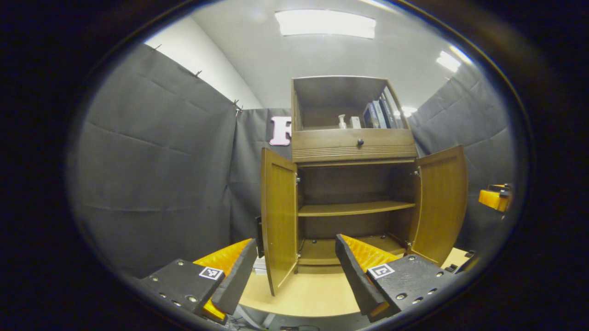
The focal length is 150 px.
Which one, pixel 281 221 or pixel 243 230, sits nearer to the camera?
pixel 281 221

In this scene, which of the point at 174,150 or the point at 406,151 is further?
the point at 174,150

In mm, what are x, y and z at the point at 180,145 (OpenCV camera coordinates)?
(-757, -170, 762)

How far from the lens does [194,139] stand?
0.896 meters

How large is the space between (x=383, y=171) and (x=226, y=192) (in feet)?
4.007

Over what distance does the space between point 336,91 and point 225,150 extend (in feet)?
3.567

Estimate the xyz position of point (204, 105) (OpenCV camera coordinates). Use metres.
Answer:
(-0.779, -0.621, 1.012)

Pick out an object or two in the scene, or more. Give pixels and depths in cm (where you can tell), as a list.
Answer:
- light wooden bench [303, 294]
- inner shelf [354, 209]: 61.8 cm
- double-door shoe cabinet [352, 184]: 91.9 cm

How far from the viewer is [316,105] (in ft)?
3.550

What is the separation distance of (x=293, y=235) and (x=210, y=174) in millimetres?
828

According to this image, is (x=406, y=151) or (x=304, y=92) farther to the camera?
(x=304, y=92)

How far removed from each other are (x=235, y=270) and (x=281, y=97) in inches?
115.86

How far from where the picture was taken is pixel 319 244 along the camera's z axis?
76.7 centimetres

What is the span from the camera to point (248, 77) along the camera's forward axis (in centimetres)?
207.3

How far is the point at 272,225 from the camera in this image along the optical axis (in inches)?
14.21

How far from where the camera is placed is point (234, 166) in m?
1.270

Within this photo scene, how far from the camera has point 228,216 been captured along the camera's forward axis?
3.462 feet

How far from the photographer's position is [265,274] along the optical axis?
0.534 metres
